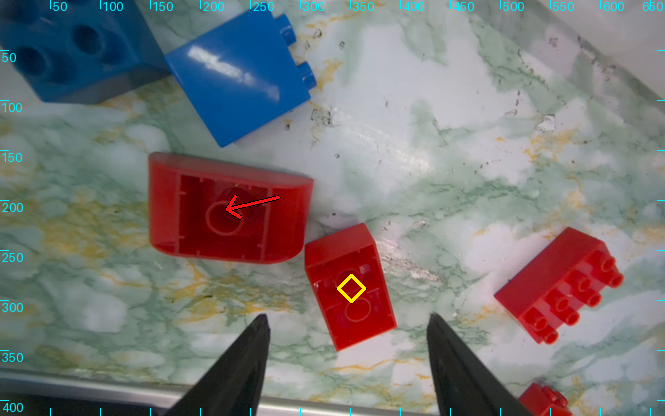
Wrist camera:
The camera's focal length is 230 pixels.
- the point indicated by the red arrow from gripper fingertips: 6 centimeters
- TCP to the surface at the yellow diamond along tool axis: 2 centimeters
